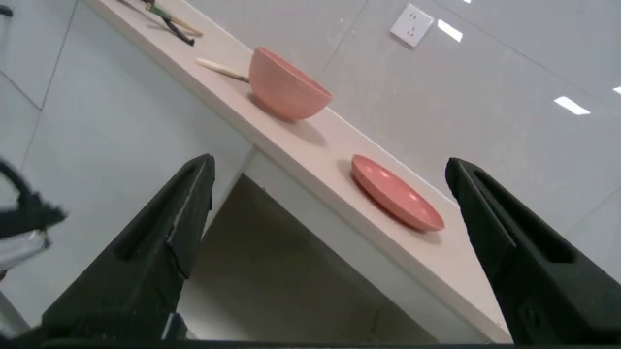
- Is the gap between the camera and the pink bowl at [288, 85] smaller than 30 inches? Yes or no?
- yes
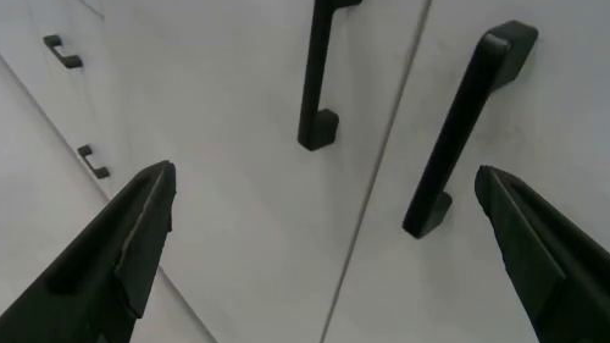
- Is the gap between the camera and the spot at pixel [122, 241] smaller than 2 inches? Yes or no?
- no
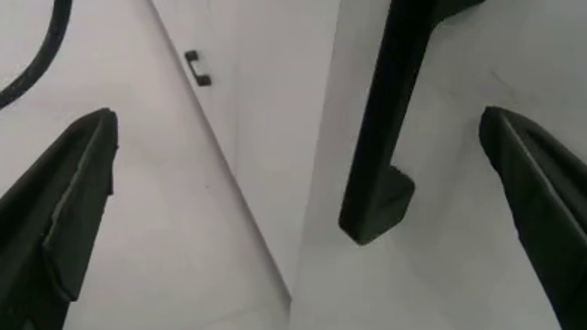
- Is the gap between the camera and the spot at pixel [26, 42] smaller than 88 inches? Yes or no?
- yes
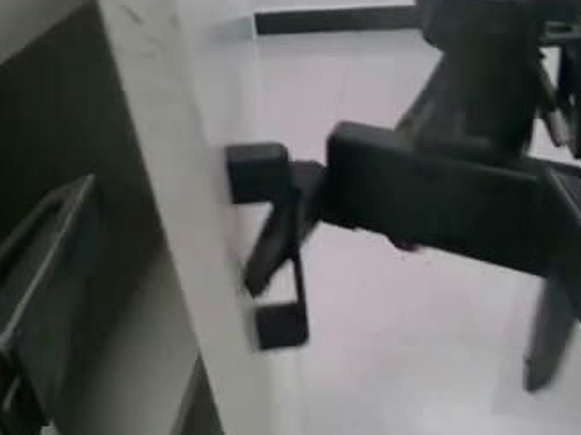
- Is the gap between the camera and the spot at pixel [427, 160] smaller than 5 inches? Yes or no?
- no
